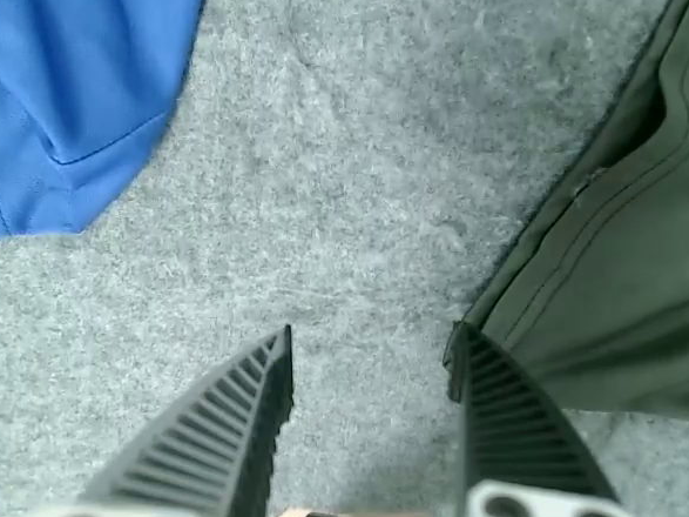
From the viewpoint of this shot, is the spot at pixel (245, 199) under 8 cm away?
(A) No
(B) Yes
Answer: A
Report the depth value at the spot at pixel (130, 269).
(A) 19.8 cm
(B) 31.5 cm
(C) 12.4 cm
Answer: A
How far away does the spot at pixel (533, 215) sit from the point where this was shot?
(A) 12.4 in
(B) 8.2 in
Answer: B
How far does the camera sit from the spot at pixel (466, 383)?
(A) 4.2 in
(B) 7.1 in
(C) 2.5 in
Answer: A
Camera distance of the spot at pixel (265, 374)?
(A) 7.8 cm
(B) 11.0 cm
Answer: B
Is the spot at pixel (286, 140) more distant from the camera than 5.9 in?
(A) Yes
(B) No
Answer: A
